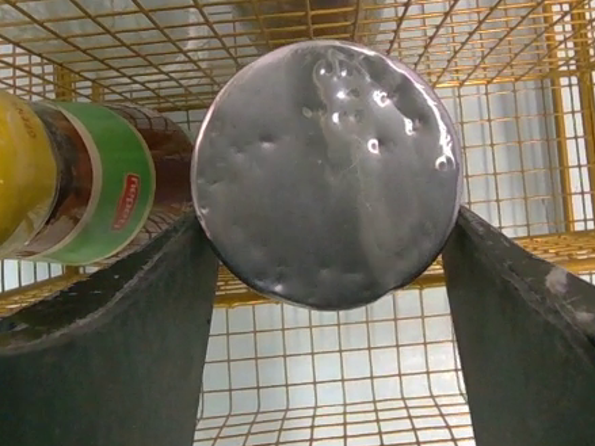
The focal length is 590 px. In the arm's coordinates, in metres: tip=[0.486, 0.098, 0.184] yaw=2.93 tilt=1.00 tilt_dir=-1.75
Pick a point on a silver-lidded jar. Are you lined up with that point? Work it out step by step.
Silver-lidded jar: at (325, 156)
Where the gripper would land if it went straight down: (330, 218)
Gap right in the picture ≈ 0.000 m
Gap up in the picture ≈ 0.012 m
Picture right, in the arm's axes = (cos(yaw), sin(yaw)) = (cos(2.93), sin(2.93)) = (-0.978, 0.210)
Picture up, in the arm's axes = (-sin(yaw), cos(yaw)) = (-0.210, -0.978)
Move = gap right × picture right + gap up × picture up = 0.000 × (-0.978, 0.210) + 0.012 × (-0.210, -0.978) = (-0.003, -0.012) m
Goal = tip + move = (0.486, 0.098) + (-0.003, -0.012) = (0.483, 0.086) m
Distance to move = √((-0.003)² + (-0.012)²) = 0.012 m
Lined up (within 0.02 m)? 0.012 < 0.02, so yes
